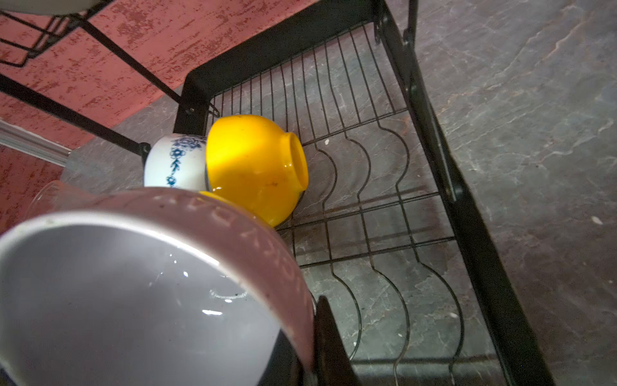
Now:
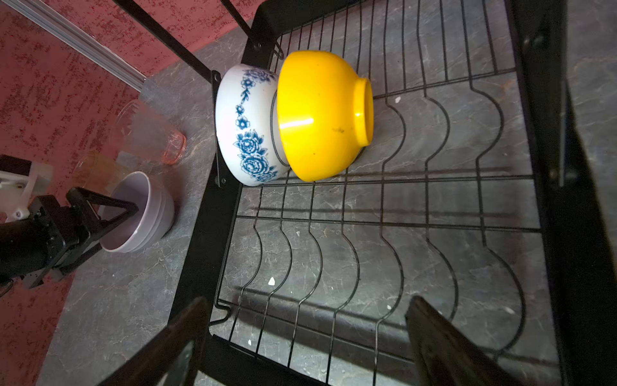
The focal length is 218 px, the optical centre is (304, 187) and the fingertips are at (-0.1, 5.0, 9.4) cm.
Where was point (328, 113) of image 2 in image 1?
[258, 171]
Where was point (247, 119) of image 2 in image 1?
[180, 187]
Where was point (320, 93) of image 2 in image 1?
[248, 155]
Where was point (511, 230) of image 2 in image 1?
[435, 242]
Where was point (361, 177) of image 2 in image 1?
[308, 218]
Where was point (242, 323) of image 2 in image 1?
out of view
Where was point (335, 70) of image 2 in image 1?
[259, 131]
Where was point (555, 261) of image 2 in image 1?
[471, 262]
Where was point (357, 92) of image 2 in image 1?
[283, 147]
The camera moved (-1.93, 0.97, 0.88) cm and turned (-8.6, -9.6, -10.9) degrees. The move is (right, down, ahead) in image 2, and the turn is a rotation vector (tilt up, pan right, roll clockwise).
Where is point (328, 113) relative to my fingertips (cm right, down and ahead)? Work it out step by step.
Same point in image 1: (258, 171)
Lens distortion: small
With the camera's turn undone = (258, 171) rotated by (8.6, 9.6, 10.9) degrees = (301, 133)
Shift in x = 301 - 328 = -27 px
Pixels from centre = 301 - 304 = -3 px
Depth = (focal length × move right - pixels from centre × move ahead) / shift = (218 × (-1.93) - (-3) × 0.88) / (-27) = (-420.74 - (-2.64)) / (-27) = -418.1 / (-27) = 15.5 cm
Right of the camera ≈ 1.7 cm
Down from the camera ≈ -4.9 cm
From the fingertips = (right, down, depth) - fingertips = (1.7, -4.9, 15.5) - (-0.1, 5.0, 9.4) = (1.8, -9.9, 6.1) cm
Is that point where the fingertips would close? no
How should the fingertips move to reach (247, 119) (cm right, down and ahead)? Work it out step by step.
Same point in image 1: (180, 187)
Lens distortion: small
With the camera's turn undone = (180, 187) rotated by (8.6, 9.6, 10.9) degrees = (228, 136)
Shift in x = 228 - 247 = -19 px
Pixels from centre = 228 - 304 = -76 px
Depth = (focal length × move right - pixels from centre × move ahead) / shift = (218 × (-1.93) - (-76) × 0.88) / (-19) = (-420.74 - (-66.88)) / (-19) = -353.86 / (-19) = 18.6 cm
Right of the camera ≈ -4.9 cm
Down from the camera ≈ -5.5 cm
From the fingertips = (right, down, depth) - fingertips = (-4.9, -5.5, 18.6) - (-0.1, 5.0, 9.4) = (-4.8, -10.5, 9.2) cm
Is that point where the fingertips would close? no
